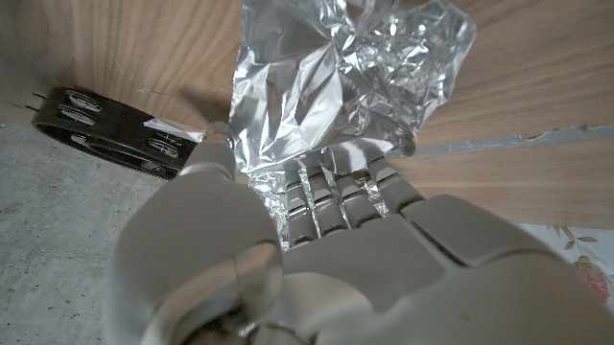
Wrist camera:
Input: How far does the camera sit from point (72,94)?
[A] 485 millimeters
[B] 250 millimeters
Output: B
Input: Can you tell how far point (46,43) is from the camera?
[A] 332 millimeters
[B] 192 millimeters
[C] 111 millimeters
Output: B
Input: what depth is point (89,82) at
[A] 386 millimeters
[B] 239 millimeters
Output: B
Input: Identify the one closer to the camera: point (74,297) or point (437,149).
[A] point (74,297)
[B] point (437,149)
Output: B
